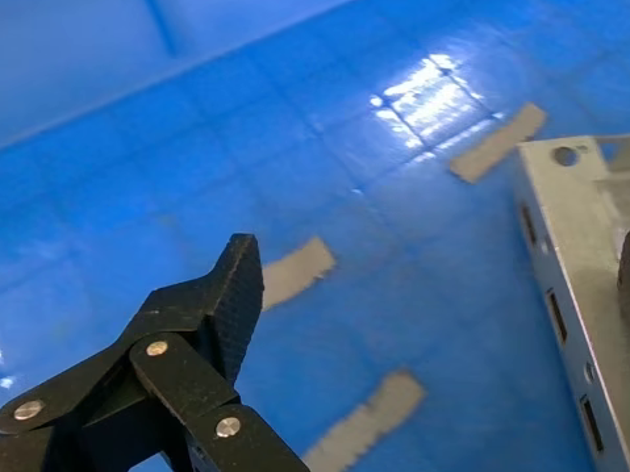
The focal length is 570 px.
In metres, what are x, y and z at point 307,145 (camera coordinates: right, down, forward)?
(-0.002, -0.034, 0.213)

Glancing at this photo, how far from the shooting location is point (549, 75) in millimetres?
216

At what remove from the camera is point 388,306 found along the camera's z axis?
176 millimetres

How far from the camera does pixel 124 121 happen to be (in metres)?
0.23

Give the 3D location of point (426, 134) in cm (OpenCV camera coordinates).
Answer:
(4.2, -3.8, 20.9)

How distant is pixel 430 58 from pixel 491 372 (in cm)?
13.2

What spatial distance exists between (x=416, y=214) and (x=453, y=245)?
0.02 meters

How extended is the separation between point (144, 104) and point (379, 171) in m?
0.10

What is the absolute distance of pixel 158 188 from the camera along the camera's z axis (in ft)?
0.69

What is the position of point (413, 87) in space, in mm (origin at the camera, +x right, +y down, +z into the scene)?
(39, -59, 222)

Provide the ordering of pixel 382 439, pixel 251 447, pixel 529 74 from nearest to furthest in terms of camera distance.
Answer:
pixel 251 447 → pixel 382 439 → pixel 529 74

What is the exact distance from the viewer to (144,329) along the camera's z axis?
120 millimetres

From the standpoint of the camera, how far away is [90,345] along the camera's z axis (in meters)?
0.18

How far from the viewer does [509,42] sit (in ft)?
0.75

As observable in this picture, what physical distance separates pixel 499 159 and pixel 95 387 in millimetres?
149

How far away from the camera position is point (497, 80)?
21.8 centimetres

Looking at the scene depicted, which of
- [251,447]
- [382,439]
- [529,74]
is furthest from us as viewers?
[529,74]

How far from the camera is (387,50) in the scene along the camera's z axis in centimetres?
23.5

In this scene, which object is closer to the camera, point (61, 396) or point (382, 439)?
point (61, 396)

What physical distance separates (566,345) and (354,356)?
6.1cm

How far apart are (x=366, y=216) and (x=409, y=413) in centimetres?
6.7

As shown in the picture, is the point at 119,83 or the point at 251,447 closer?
the point at 251,447
